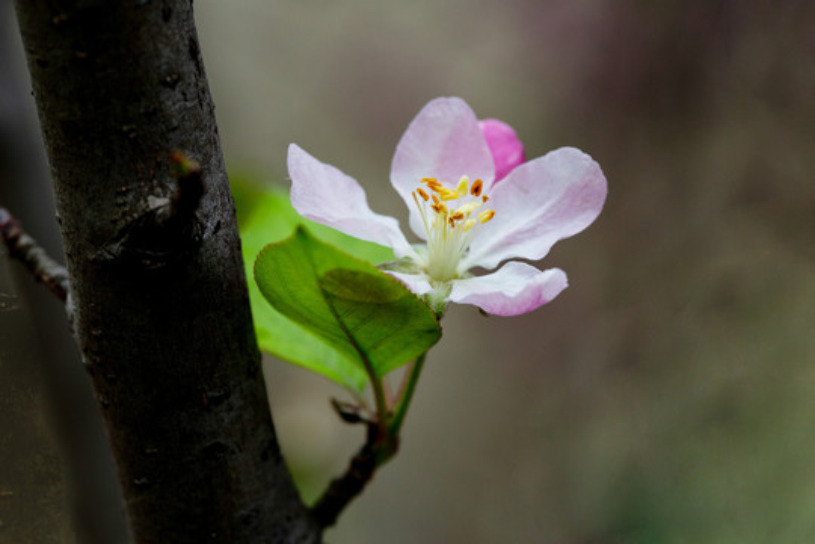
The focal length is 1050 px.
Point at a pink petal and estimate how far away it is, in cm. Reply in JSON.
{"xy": [439, 151], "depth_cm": 13.5}
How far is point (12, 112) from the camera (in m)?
0.181
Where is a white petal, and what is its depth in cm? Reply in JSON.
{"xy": [539, 207], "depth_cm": 12.8}
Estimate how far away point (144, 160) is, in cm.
10.3
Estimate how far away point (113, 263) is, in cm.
10.6
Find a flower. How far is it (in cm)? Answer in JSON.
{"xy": [464, 207], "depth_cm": 13.1}
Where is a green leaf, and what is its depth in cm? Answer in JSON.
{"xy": [270, 322], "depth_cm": 13.9}
